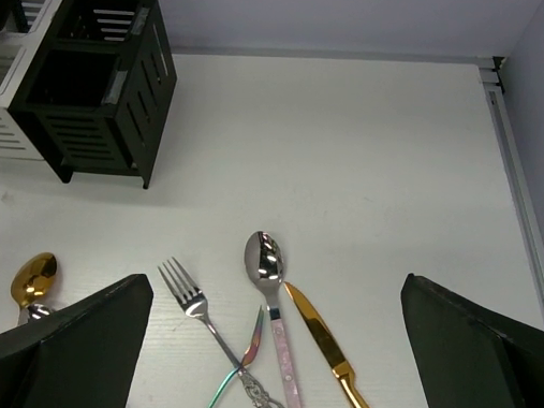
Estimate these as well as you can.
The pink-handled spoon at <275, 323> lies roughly 0.294 metres from the fingertips.
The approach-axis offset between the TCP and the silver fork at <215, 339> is 0.112 metres.
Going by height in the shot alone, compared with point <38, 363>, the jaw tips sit higher.
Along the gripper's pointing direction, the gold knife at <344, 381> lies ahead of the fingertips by 0.073 metres.
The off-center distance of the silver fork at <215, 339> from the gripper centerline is 0.060 metres left.
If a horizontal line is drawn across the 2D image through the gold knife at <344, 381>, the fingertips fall above it.
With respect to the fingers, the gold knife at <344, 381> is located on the right.
